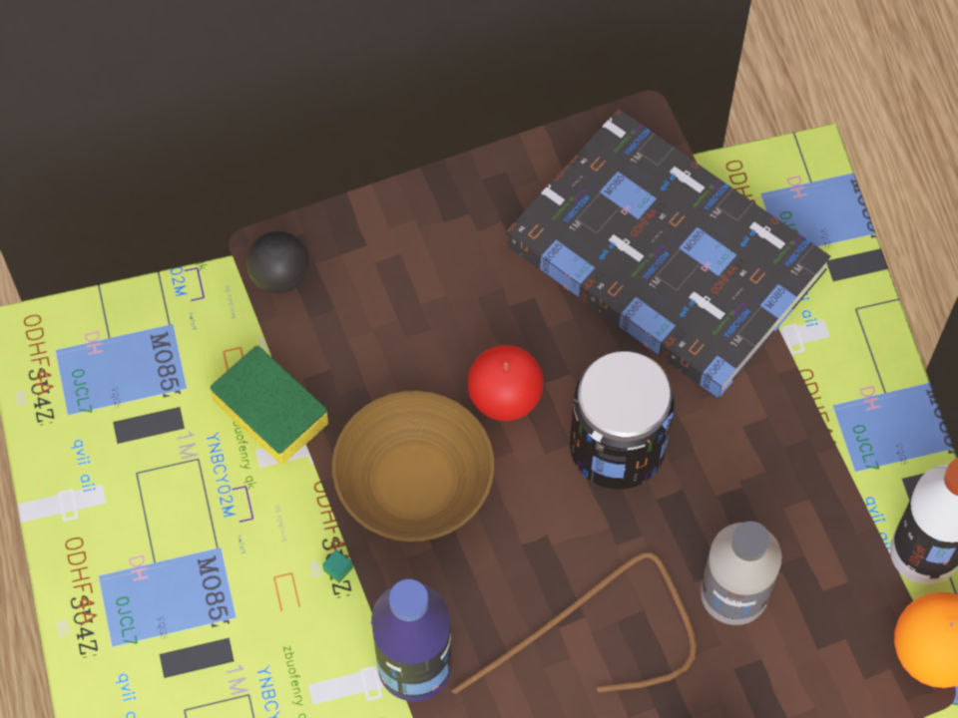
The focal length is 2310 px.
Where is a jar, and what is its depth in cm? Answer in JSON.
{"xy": [621, 420], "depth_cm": 192.9}
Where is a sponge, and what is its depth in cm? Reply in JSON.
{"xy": [269, 404], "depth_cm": 203.2}
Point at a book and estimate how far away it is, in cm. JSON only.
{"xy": [668, 252], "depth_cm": 209.9}
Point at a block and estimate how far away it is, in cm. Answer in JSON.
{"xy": [337, 565], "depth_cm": 198.5}
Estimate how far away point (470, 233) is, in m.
2.138
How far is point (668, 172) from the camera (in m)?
2.134
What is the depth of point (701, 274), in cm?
209.0
